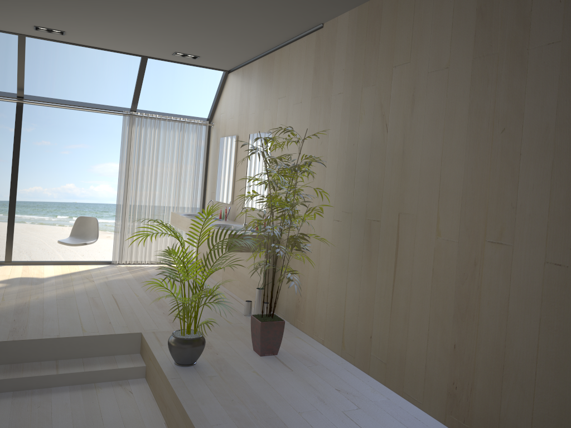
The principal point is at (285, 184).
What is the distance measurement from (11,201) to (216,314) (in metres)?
3.32

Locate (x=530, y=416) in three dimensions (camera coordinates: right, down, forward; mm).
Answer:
(1165, 1102, 2346)

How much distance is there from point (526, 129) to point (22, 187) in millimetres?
15925

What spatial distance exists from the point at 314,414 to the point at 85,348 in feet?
6.55

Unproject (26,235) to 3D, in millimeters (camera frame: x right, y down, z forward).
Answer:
(-8097, 1597, 15432)

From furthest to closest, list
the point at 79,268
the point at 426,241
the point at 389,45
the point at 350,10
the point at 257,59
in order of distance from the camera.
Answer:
the point at 79,268
the point at 257,59
the point at 350,10
the point at 389,45
the point at 426,241

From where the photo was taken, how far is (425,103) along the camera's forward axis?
3.15m

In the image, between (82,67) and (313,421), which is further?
(82,67)

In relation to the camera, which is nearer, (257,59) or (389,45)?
(389,45)

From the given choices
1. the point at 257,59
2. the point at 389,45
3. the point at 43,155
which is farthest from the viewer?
the point at 43,155

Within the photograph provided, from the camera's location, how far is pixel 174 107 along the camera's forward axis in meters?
16.8

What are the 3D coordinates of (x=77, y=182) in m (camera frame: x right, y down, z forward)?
(-6.73, -0.06, 16.00)

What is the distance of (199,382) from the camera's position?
3.15 meters

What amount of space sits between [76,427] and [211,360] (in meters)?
0.93

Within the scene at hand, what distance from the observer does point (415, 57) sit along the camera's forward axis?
3269 millimetres

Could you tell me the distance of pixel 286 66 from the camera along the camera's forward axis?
5065 mm

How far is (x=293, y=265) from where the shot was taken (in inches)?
183

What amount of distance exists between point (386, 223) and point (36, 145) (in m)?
14.8

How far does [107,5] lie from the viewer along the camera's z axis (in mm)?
4388

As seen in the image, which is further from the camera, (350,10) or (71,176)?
(71,176)

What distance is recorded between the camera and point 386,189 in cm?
345

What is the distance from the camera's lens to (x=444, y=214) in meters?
2.93

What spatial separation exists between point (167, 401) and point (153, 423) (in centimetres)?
16
